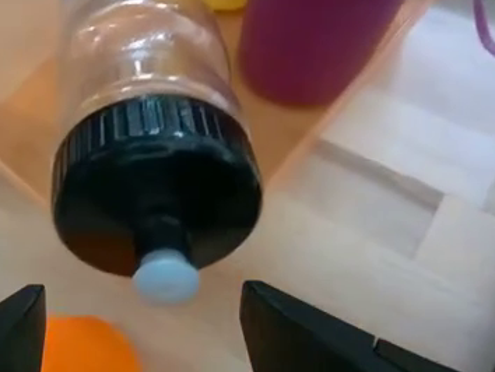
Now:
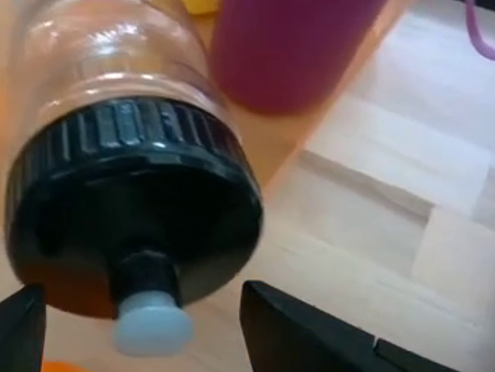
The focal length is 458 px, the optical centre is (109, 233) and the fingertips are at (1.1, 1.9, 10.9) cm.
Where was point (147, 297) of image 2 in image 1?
[163, 253]
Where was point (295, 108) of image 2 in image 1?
[312, 101]
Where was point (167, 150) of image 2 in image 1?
[184, 139]
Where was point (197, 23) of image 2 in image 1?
[225, 21]
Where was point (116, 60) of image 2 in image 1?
[147, 63]
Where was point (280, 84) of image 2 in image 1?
[300, 78]
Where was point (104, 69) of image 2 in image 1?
[136, 70]
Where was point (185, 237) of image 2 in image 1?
[196, 209]
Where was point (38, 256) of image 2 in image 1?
[78, 222]
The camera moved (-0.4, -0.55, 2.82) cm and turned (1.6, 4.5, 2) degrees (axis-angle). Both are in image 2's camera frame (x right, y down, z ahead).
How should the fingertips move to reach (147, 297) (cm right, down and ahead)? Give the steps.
Match in image 1: (163, 253)
Lens distortion: small
Corrected for the turn = (163, 253) rotated by (-1.6, -4.5, -2) degrees = (128, 264)
Parallax in y = 264 - 297 = -33 px
Pixels from centre = 264 - 233 = 31 px
Depth = (focal length * move down - pixels from centre * move ahead) / parallax = (458 * (-0.55) - 31 * 2.82) / (-33) = (-251.9 - 87.42) / (-33) = -339.32 / (-33) = 10.3 cm
Right of the camera = (x - centre x) * depth / focal length = (147 - 109) * 10.3 / 458 = 0.9 cm
Down from the camera = (y - centre y) * depth / focal length = (297 - 233) * 10.3 / 458 = 1.4 cm
From the fingertips = (right, down, depth) - fingertips = (0.9, 1.4, 10.3) - (1.1, 1.9, 10.9) = (-0.2, -0.5, -0.6) cm
Would closing now pinch that exact spot? yes
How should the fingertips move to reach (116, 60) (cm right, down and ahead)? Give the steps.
Match in image 1: (147, 63)
Lens distortion: small
Corrected for the turn = (147, 63) rotated by (-1.6, -4.5, -2) degrees = (105, 77)
Parallax in y = 77 - 60 = 17 px
Pixels from centre = 77 - 233 = -156 px
Depth = (focal length * move down - pixels from centre * move ahead) / parallax = (458 * (-0.55) - (-156) * 2.82) / 17 = (-251.9 - (-439.92)) / 17 = 188.02 / 17 = 11.1 cm
Right of the camera = (x - centre x) * depth / focal length = (116 - 109) * 11.1 / 458 = 0.2 cm
Down from the camera = (y - centre y) * depth / focal length = (60 - 233) * 11.1 / 458 = -4.2 cm
From the fingertips = (right, down, depth) - fingertips = (0.2, -4.2, 11.1) - (1.1, 1.9, 10.9) = (-0.9, -6.1, 0.2) cm
Would closing now pinch that exact spot? no
